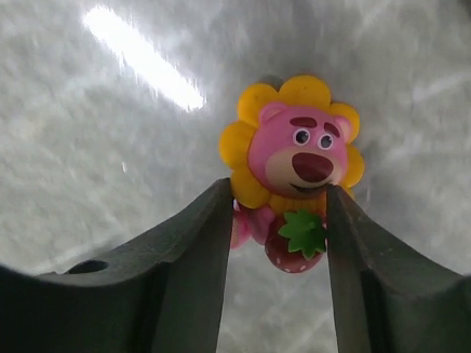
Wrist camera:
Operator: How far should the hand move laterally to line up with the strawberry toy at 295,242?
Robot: right by 0.5 cm
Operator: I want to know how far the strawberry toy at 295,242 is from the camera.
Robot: 14.1 cm
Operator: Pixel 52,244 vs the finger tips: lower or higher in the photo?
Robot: lower
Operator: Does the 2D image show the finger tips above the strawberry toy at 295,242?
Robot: yes
